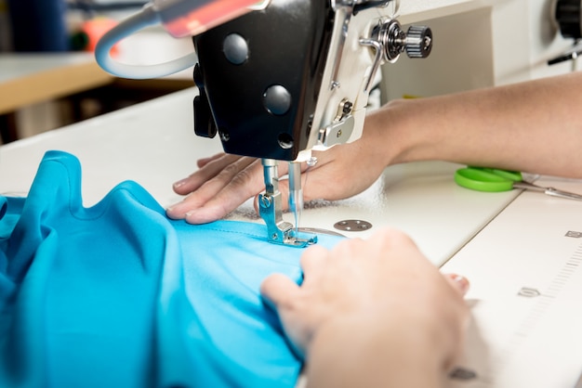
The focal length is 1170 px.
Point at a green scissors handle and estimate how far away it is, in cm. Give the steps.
Pixel: (487, 178)
Opposite edges: (455, 177), (522, 180)
Size in the image = sqrt((522 - 455)**2 + (180 - 177)**2) = 67 px
Actual size ~ 5.2 cm
Depth = focal length * actual size / size in the image = 1170 * 5.2 / 67 = 90.8 cm
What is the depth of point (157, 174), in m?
0.962
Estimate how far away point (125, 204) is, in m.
0.786
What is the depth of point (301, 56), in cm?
69.9
